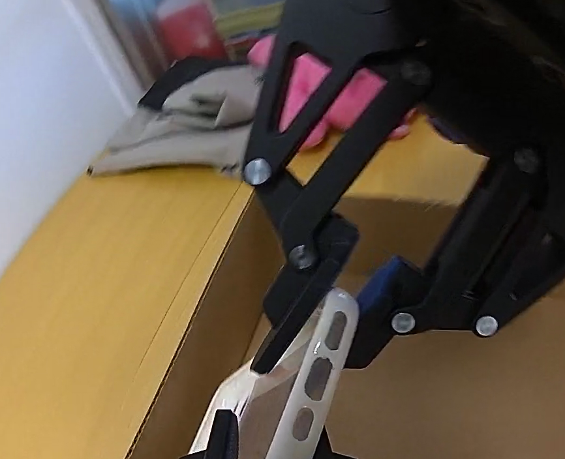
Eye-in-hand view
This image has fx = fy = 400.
The point at <131, 341> is at a depth of 358 millimetres.
A straight line from the point at <80, 236> to the point at <504, 390> would be 553 millimetres long.
Along the camera's viewing axis, the point at <79, 451> is 279 millimetres out.
Looking through the camera, the point at <140, 10> is about 783 millimetres away.
The z-distance from the camera to the point at <529, 351> is 245 millimetres.
The estimated distance from the point at <529, 351> to the point at <90, 409> is 378 millimetres.
The z-distance from the camera to the point at <90, 409> is 311 millimetres.
Seen from the camera, the point at <80, 236> lies at a depth of 534 millimetres.
